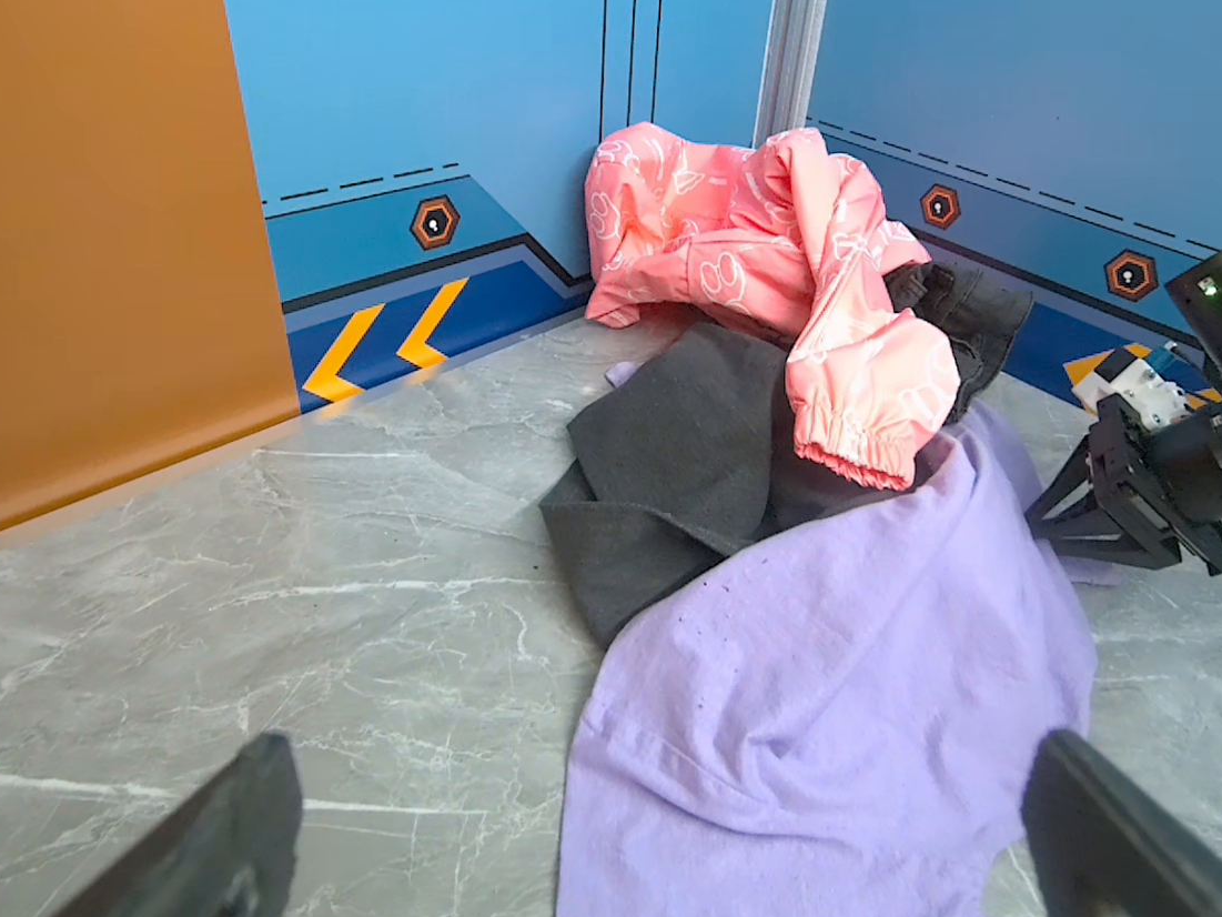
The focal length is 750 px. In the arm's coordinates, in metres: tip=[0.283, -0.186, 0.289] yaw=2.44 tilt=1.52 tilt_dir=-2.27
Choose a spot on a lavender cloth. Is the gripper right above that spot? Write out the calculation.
Lavender cloth: at (824, 706)
Spot straight below the gripper: below the picture
Error right in the picture ≈ 0.105 m
Error up in the picture ≈ 0.195 m
Picture right, in the arm's axes = (cos(yaw), sin(yaw)) = (cos(2.44), sin(2.44)) = (-0.764, 0.645)
Picture up, in the arm's axes = (-sin(yaw), cos(yaw)) = (-0.645, -0.764)
Move = error right × picture right + error up × picture up = 0.105 × (-0.764, 0.645) + 0.195 × (-0.645, -0.764) = (-0.206, -0.081) m
New position = tip + move = (0.283, -0.186) + (-0.206, -0.081) = (0.077, -0.267) m
Distance to move = √((-0.206)² + (-0.081)²) = 0.221 m
Lined up (within 0.02 m)? 0.221 ≥ 0.02, so no
